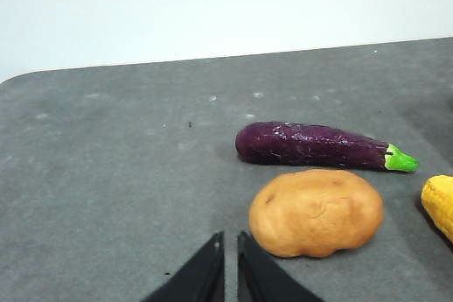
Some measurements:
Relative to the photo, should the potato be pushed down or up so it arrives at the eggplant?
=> up
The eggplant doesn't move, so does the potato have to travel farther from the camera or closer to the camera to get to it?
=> farther
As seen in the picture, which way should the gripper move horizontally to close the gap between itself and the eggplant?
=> right
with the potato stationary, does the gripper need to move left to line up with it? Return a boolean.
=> False
